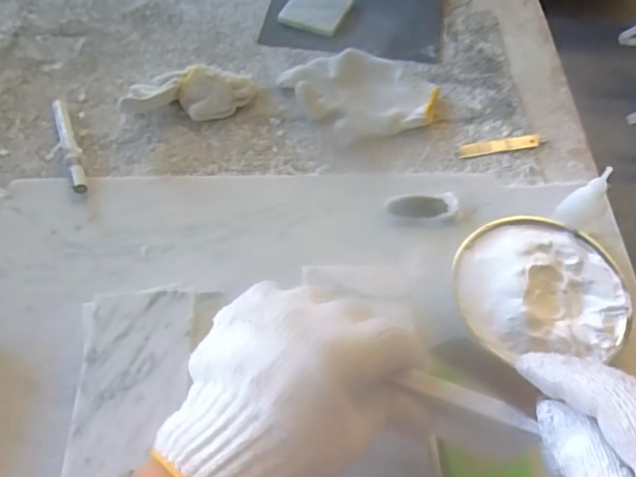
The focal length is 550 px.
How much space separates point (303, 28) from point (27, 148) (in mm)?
343

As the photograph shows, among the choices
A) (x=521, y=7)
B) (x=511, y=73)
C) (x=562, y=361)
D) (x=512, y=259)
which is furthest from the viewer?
(x=521, y=7)

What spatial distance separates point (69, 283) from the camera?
50.1 cm

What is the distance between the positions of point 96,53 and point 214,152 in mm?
217

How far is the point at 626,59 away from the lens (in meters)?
1.80

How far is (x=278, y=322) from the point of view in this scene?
250mm

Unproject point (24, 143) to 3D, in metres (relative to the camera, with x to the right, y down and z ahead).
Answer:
(-0.305, -0.099, 0.601)

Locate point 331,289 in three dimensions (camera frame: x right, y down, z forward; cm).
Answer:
(1.0, 3.6, 37.8)

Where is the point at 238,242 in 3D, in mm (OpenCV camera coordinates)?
(-73, 4, 517)

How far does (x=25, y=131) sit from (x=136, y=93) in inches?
4.80

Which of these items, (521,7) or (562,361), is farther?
(521,7)

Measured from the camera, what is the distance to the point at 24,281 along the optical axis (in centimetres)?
50.4

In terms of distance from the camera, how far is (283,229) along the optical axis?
0.52 metres

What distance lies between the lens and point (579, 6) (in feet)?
6.01

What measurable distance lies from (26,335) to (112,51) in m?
0.36

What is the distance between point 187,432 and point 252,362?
4.0 centimetres

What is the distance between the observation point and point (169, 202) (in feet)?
1.80

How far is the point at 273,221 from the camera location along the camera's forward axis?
0.53 meters

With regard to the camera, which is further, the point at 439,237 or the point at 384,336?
the point at 439,237

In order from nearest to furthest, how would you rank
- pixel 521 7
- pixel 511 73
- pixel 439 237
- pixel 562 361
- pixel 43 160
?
1. pixel 562 361
2. pixel 439 237
3. pixel 43 160
4. pixel 511 73
5. pixel 521 7

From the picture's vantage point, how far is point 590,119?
1.65 metres

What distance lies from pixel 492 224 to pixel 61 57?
0.54 meters

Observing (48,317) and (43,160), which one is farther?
(43,160)
